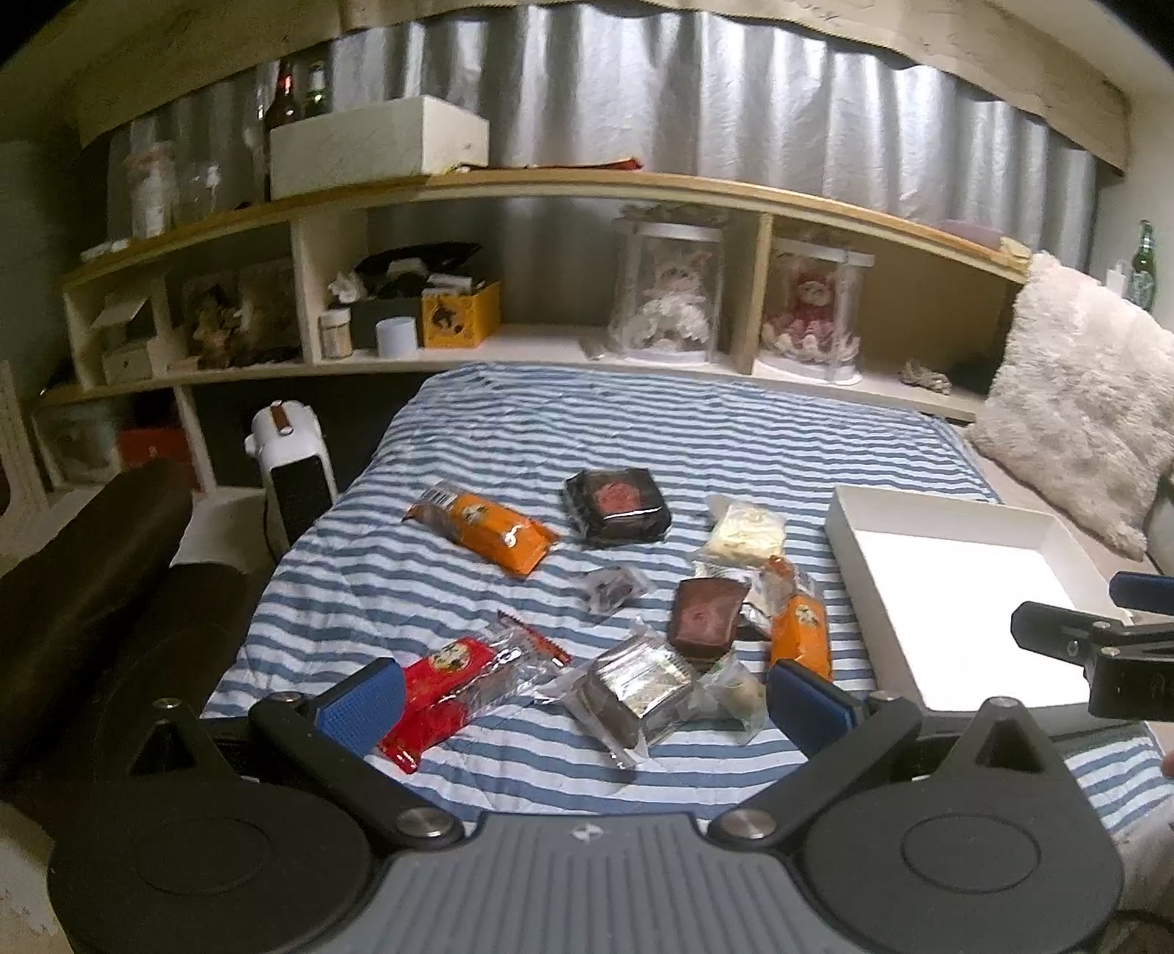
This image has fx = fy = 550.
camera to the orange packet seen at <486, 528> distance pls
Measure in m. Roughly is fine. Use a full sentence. The orange packet seen at <486, 528> sits 0.43 meters from the camera.
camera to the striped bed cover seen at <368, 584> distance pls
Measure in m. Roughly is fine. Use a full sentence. The striped bed cover seen at <368, 584> sits 0.39 meters from the camera.
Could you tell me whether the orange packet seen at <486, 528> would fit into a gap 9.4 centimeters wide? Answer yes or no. yes
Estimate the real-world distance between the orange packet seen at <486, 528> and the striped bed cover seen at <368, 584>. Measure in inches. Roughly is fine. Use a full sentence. The actual distance between the orange packet seen at <486, 528> and the striped bed cover seen at <368, 584> is close to 4 inches.
